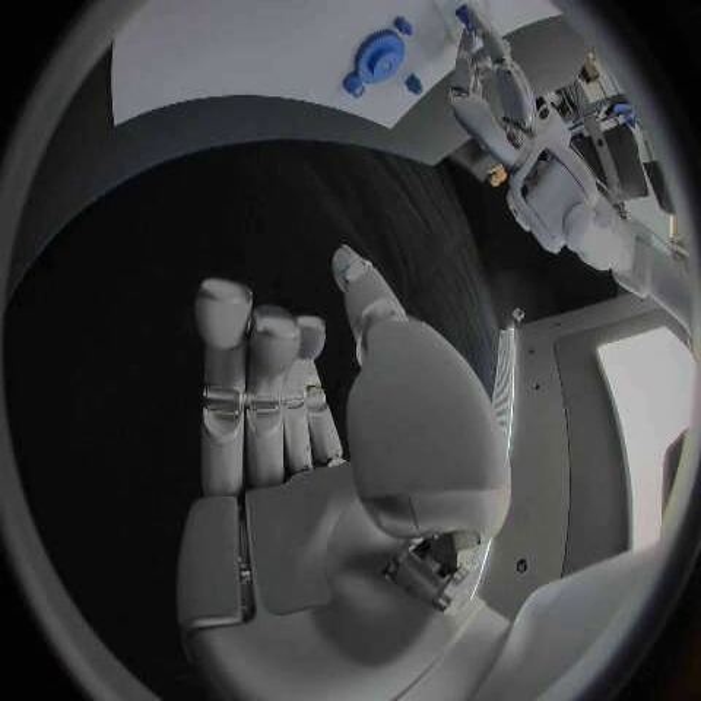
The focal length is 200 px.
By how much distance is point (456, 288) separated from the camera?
1.352 meters

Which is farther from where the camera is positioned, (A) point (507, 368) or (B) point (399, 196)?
(A) point (507, 368)

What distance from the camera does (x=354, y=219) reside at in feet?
2.710

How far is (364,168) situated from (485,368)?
1852 millimetres

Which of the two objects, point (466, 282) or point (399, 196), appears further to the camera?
point (466, 282)

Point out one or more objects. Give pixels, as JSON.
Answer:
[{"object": "board", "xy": [219, 60]}]

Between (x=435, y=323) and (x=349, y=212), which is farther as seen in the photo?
(x=435, y=323)

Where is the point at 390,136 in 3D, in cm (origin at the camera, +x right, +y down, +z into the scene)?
(9.4, -34.9, 30.7)

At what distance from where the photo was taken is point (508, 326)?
201.8 cm

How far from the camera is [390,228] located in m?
0.955

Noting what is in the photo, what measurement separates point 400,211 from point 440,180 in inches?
30.61

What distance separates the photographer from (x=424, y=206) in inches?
45.06

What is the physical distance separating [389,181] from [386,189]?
6.2 cm

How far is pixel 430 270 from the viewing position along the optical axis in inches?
45.18

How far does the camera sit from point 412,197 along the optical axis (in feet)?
3.512

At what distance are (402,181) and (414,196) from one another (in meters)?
0.116

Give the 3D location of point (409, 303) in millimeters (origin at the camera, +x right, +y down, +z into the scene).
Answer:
(351, -202, 1021)

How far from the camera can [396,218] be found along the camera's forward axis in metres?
0.980
